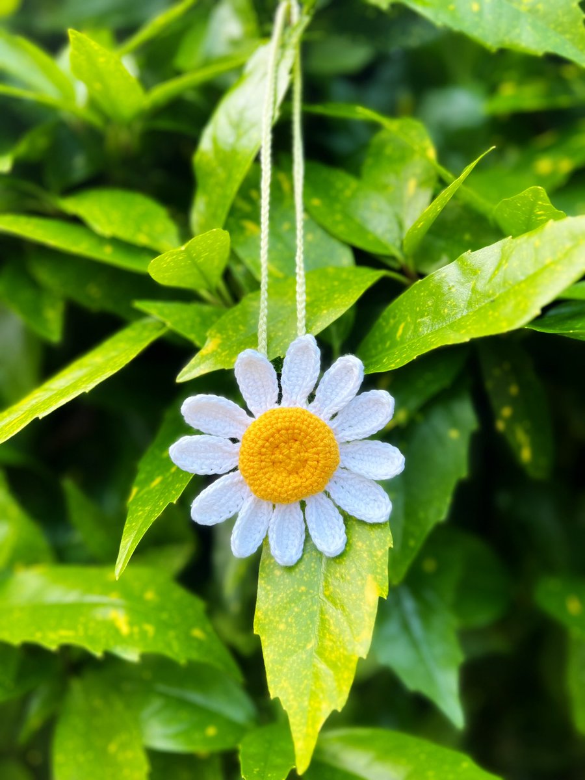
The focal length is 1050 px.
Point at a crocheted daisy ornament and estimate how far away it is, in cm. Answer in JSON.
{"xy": [291, 452], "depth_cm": 40.1}
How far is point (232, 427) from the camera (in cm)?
41.1
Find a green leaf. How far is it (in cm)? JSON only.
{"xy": [320, 625], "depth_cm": 39.5}
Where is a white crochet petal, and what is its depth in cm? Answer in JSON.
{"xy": [299, 371], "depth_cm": 40.5}
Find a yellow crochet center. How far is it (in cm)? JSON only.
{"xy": [288, 455], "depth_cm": 40.1}
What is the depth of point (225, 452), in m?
0.410
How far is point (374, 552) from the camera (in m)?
0.398
